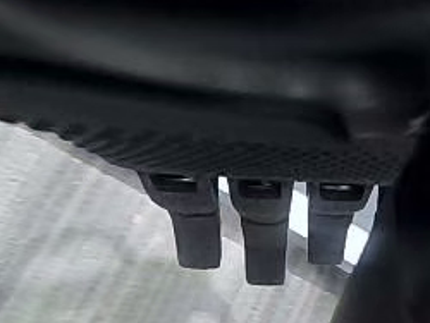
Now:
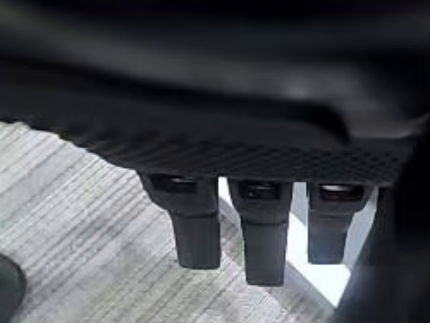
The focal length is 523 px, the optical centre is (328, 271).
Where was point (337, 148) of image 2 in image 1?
on the gripper
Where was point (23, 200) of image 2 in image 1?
out of view
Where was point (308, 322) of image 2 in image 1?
hidden
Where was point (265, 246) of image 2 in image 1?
on the gripper
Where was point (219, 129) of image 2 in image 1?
on the gripper
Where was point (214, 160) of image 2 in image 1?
on the gripper
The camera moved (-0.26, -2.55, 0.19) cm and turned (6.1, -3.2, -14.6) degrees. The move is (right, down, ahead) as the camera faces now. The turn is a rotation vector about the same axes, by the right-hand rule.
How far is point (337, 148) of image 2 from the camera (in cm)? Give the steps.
Match in image 1: it moves with the camera, so can't triangulate
Estimated depth ≈ 6.6 cm
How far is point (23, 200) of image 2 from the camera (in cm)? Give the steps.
Match in image 1: out of view, so can't triangulate
Estimated depth ≈ 52.0 cm
